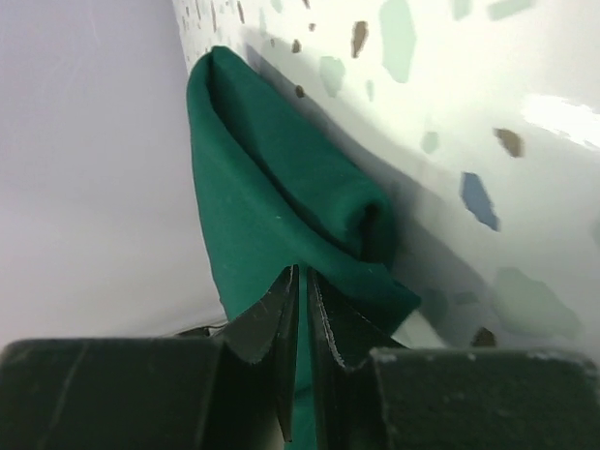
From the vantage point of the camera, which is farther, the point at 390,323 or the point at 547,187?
the point at 390,323

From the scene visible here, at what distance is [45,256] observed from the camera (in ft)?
2.395

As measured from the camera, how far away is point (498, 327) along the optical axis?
0.324 ft

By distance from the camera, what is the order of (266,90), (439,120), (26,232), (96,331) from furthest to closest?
(96,331), (26,232), (266,90), (439,120)

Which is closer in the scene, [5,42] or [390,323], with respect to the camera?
[390,323]

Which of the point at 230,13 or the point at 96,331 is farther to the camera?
the point at 96,331

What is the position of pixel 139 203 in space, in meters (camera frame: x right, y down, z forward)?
(-0.313, -0.042, 0.746)

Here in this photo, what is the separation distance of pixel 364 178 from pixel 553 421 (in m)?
0.111

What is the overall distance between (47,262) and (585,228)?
86.5 centimetres

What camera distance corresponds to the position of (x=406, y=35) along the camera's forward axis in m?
0.102

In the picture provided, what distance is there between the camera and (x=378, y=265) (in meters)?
0.125

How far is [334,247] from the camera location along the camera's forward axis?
0.128 m

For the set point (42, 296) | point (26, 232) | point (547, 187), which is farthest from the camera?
point (42, 296)

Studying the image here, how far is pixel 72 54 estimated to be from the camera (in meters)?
0.573

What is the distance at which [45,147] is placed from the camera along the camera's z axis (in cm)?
62.8

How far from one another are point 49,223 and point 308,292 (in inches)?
29.09

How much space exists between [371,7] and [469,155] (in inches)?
2.23

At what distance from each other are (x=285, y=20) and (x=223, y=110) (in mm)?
56

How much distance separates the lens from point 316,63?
0.159m

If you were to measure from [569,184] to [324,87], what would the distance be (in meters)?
0.108

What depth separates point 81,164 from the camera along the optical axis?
0.664 m

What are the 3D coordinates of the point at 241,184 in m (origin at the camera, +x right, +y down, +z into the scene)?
(-0.024, -0.017, 0.160)

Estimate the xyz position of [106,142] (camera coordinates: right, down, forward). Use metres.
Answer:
(-0.334, -0.142, 0.661)
